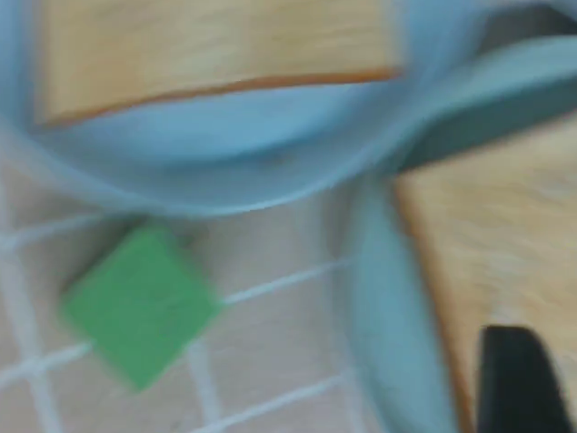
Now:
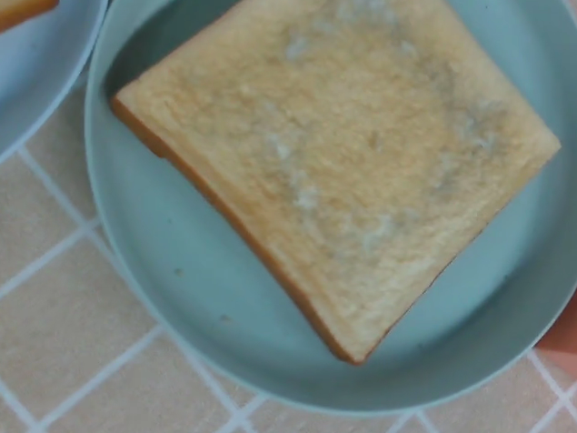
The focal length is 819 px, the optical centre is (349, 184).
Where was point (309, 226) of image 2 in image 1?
hidden
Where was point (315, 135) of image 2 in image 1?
[540, 272]
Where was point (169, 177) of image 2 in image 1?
[398, 252]
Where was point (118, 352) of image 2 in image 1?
[303, 385]
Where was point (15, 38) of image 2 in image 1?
[328, 89]
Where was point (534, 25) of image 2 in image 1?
out of view
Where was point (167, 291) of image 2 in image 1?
[365, 351]
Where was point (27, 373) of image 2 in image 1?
[228, 374]
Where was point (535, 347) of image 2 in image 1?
out of view
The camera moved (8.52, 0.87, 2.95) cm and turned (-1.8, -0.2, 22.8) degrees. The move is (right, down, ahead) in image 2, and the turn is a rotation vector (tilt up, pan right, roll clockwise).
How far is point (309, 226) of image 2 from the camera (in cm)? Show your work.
Match in image 1: hidden, so can't triangulate
Depth by eye ≈ 26.4 cm
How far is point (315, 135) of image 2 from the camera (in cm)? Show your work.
Match in image 1: (540, 272)
Lens distortion: small
Without the rotation = (540, 272) rotated by (1.8, 0.2, -22.8) degrees = (557, 165)
Disparity in x = 557 − 315 = 242 px
Pixels from centre = 557 − 349 = 208 px
Depth = (focal length × move right − pixels from centre × move ahead) / disparity = (819 × 8.52 − 208 × 2.95) / 242 = (6977.88 − 613.6) / 242 = 6364.28 / 242 = 26.3 cm
